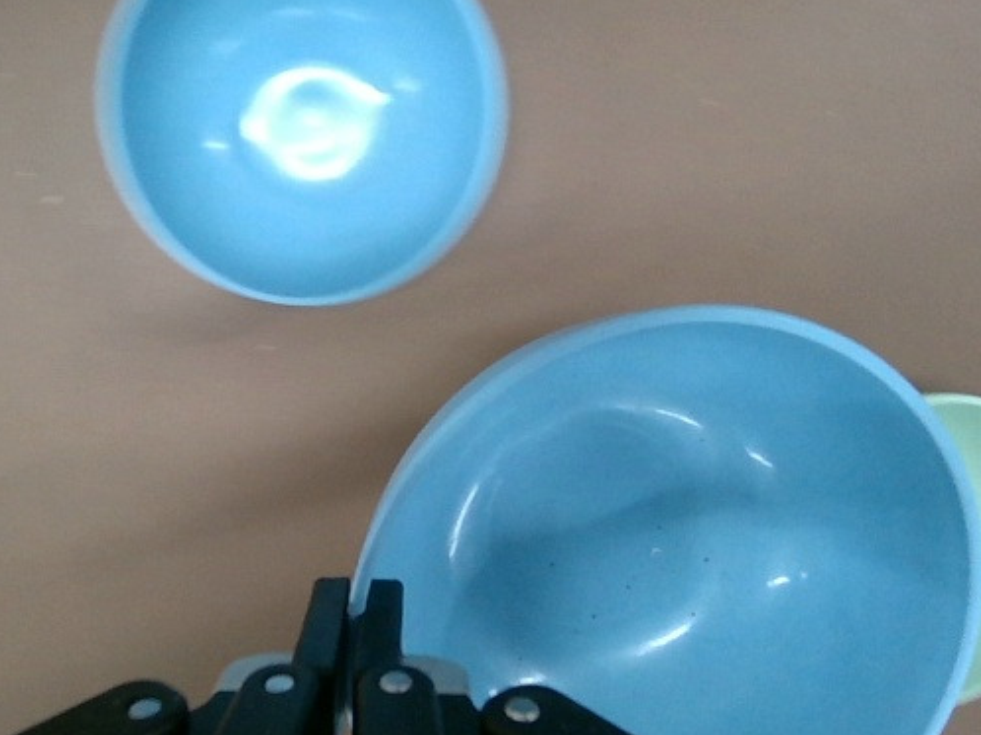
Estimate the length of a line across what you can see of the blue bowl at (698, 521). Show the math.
Physical span ~ 12.2 cm
Edges: (424, 430), (976, 635)
Span in the image = sqrt((976 - 424)**2 + (635 - 430)**2) = 589 px
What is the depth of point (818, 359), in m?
0.151
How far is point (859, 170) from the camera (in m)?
0.334
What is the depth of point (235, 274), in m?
0.274
